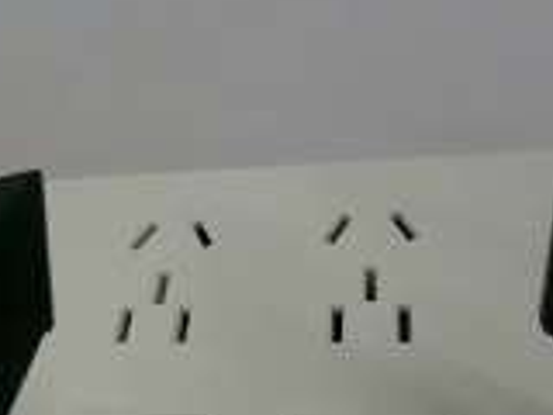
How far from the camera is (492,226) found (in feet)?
0.506

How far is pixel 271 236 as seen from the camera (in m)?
0.163

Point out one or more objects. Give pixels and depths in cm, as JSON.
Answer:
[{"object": "power strip", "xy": [264, 357], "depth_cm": 14.5}]

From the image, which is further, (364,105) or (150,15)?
(150,15)

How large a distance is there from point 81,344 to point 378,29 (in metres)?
0.140

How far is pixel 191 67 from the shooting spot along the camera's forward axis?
0.245 meters

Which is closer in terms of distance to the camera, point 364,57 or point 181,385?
point 181,385

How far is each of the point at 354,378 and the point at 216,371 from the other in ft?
0.086

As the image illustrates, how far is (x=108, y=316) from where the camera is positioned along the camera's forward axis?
0.516 feet

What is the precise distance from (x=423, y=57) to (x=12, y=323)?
17.0 centimetres

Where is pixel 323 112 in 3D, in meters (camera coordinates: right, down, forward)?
(0.013, -0.028, 0.220)

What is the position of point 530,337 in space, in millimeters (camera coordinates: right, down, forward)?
(45, 23, 138)

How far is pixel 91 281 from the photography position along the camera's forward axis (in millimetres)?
164

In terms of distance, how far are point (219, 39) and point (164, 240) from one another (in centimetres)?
10.5

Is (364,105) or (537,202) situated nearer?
(537,202)

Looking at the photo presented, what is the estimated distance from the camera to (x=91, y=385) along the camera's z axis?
0.485 ft

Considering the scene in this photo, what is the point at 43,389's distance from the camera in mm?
149

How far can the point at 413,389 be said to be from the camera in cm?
13.6
